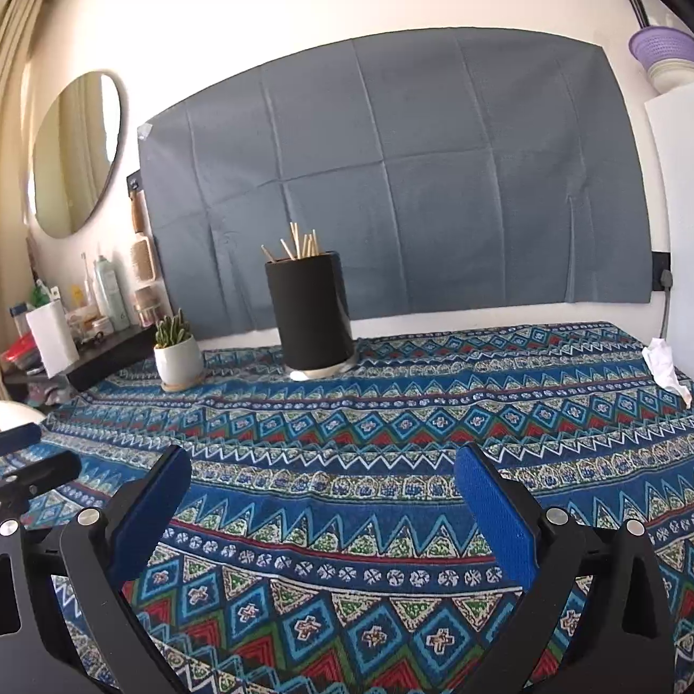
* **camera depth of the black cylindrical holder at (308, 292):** 42 centimetres
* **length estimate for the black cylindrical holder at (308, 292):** 15 centimetres
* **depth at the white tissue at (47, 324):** 52 centimetres
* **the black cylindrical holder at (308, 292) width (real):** 10 centimetres
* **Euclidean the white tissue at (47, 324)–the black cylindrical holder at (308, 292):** 57 centimetres
